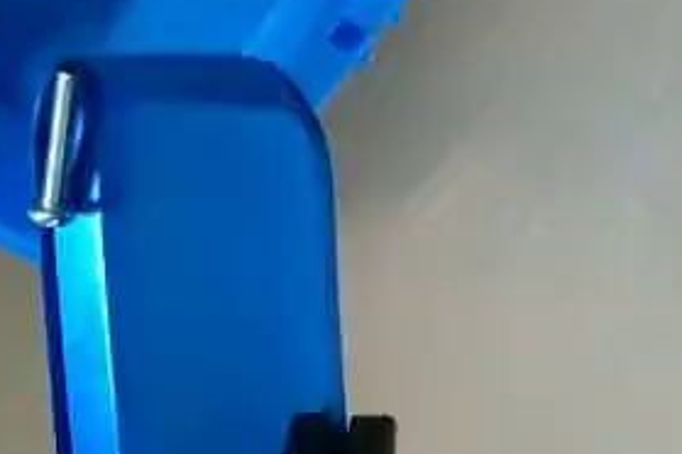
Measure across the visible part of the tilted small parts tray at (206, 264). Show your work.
True span ≈ 5.0 cm
Edge pixels: (44, 319), (337, 305)
Span in the image = √((337 - 44)² + (319 - 305)²) = 293 px
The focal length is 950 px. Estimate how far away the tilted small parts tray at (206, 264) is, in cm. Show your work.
Distance = focal length · true span / span in the image = 950 · 5.0 / 293 = 16.2 cm
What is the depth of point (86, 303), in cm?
15.5
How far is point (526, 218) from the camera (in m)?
0.311
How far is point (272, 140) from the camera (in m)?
0.154
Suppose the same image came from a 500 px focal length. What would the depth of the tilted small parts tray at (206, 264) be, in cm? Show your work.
Distance = focal length · true span / span in the image = 500 · 5.0 / 293 = 8.5 cm
